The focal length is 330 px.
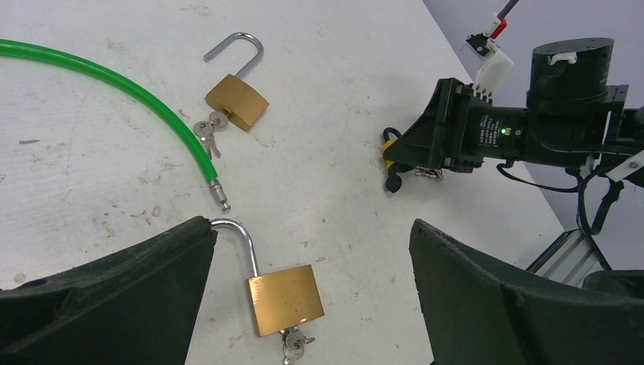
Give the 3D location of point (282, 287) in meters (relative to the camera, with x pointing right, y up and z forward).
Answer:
(-0.034, -0.092, 0.302)

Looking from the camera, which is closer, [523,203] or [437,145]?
[437,145]

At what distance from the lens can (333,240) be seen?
36.5 cm

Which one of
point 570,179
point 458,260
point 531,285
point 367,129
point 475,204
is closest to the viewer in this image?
point 531,285

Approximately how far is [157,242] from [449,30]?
80.1 cm

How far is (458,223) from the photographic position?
0.475m

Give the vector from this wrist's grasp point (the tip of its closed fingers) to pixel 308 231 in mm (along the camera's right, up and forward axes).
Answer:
(-7, -32, 206)

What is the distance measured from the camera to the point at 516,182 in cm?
59.4

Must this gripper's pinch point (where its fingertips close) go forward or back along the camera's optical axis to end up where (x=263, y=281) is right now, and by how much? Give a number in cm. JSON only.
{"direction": "forward", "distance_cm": 14.6}

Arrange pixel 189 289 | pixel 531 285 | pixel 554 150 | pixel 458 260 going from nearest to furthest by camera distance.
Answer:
1. pixel 531 285
2. pixel 458 260
3. pixel 189 289
4. pixel 554 150

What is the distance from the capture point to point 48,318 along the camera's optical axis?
61mm

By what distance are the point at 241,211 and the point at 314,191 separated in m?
0.089

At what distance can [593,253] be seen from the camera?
2.043ft

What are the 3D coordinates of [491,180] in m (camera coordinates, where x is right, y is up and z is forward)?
(0.294, 0.010, 0.561)

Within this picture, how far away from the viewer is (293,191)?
366 mm

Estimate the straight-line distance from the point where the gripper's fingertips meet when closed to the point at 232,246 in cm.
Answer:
18.4

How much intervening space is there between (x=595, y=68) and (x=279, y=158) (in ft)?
0.979

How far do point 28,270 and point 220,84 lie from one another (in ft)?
0.772

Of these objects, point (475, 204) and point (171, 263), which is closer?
point (171, 263)

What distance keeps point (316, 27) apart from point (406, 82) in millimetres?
175

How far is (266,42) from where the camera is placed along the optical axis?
0.437 meters

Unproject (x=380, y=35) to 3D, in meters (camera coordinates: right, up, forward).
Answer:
(0.106, 0.264, 0.573)

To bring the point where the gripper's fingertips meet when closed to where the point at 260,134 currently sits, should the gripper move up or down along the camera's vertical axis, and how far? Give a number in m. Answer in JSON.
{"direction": "up", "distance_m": 0.075}

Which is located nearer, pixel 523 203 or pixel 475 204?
pixel 475 204

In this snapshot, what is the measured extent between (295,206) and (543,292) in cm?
30.1

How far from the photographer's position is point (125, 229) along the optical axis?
27.4 centimetres

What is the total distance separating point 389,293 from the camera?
1.224ft
